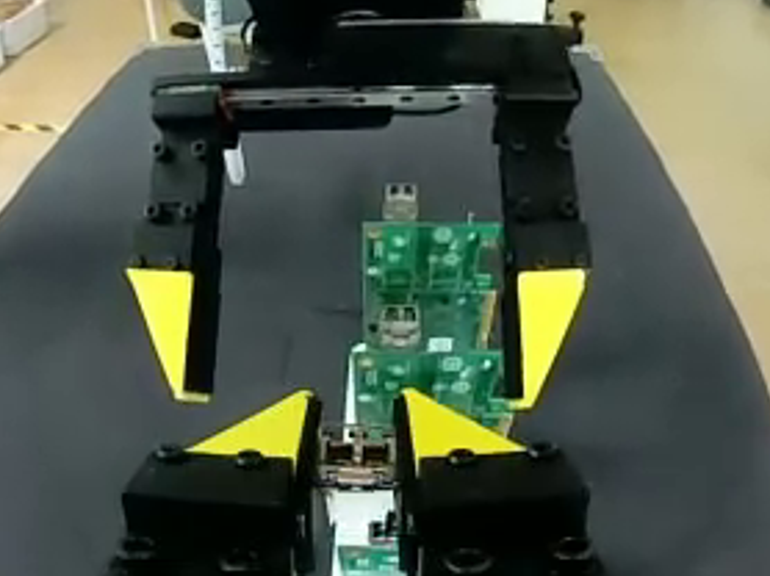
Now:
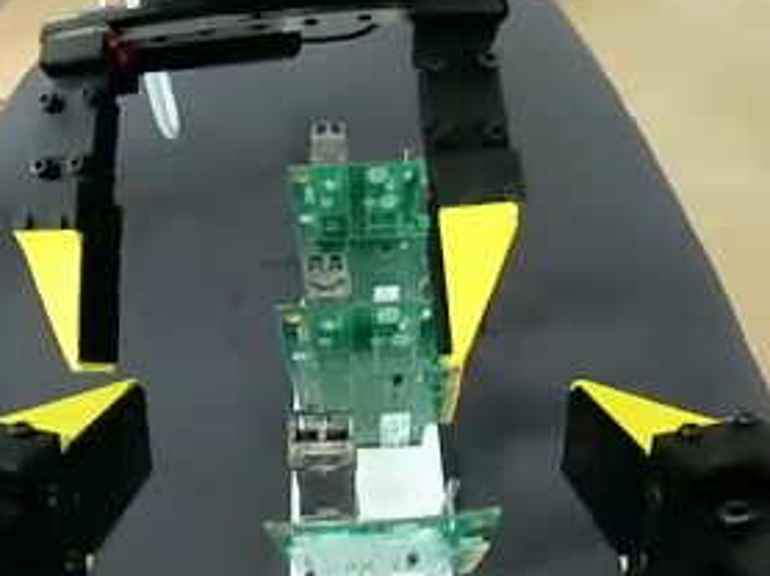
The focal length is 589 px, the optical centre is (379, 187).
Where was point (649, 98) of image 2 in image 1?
[689, 161]
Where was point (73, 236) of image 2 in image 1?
[185, 277]
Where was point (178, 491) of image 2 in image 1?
hidden
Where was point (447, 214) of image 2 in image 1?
[524, 278]
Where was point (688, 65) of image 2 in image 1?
[728, 129]
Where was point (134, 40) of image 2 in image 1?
[241, 101]
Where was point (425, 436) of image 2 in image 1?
hidden
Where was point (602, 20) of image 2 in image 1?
[645, 82]
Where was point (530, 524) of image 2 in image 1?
hidden
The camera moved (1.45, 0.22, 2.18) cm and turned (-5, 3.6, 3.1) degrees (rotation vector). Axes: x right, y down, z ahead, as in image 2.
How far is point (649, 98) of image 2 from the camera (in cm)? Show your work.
Same point in image 1: (689, 161)
Lens distortion: too large to triangulate
Estimated depth ≈ 187.2 cm
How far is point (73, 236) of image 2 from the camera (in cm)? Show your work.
Same point in image 1: (185, 277)
Lens distortion: too large to triangulate
Estimated depth ≈ 13.2 cm
